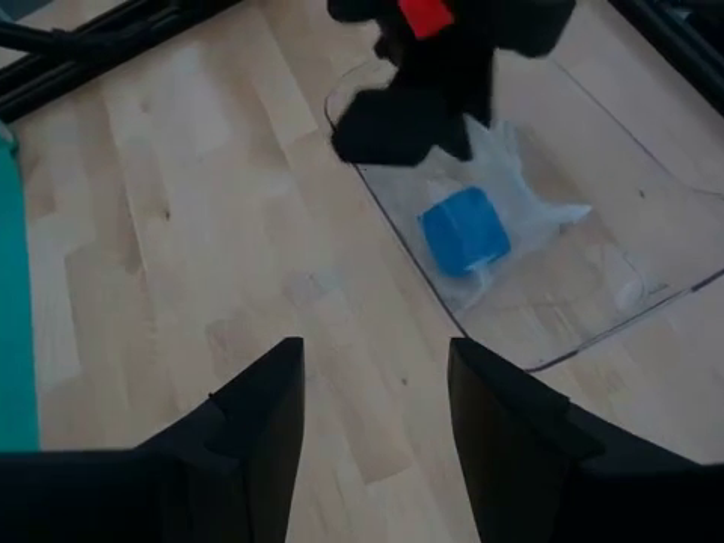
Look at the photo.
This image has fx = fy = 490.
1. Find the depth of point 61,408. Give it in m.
approximately 0.423 m
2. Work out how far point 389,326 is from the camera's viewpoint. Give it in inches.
approximately 16.0 in
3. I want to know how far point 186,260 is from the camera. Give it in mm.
approximately 459 mm
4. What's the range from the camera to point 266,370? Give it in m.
approximately 0.086 m
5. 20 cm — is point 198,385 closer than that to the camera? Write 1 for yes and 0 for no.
0
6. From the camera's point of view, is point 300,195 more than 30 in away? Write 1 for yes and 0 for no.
0
